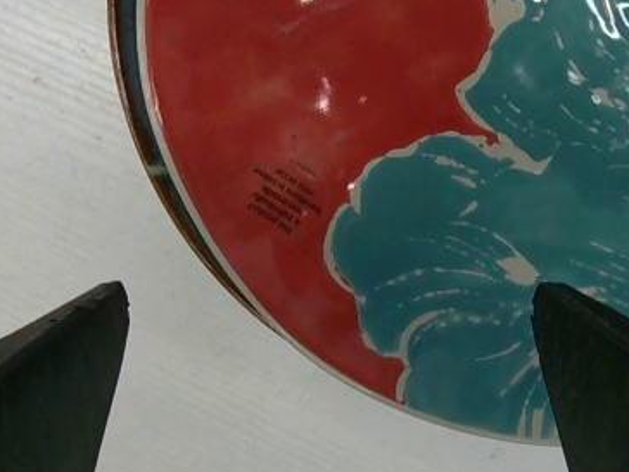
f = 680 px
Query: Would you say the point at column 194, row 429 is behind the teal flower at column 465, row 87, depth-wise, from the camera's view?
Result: Yes.
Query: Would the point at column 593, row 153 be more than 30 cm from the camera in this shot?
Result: No.
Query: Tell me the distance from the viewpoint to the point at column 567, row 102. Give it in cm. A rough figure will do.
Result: 17 cm.
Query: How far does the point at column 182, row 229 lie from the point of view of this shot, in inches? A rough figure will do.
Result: 8 in.
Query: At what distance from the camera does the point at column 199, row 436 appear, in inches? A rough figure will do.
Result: 11 in.
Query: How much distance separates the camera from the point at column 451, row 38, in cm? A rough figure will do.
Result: 17 cm.
